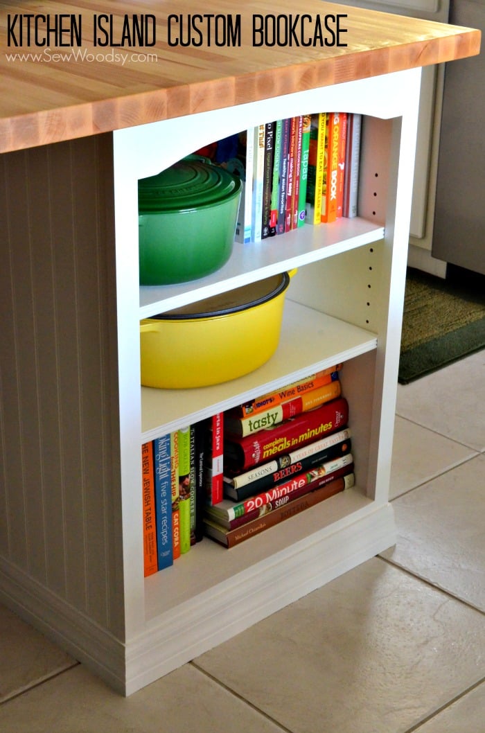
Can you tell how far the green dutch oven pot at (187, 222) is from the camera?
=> 2.32 meters.
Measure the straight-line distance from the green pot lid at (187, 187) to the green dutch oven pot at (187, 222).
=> 0.09 meters.
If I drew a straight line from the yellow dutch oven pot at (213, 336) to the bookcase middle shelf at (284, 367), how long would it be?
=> 0.18 meters.
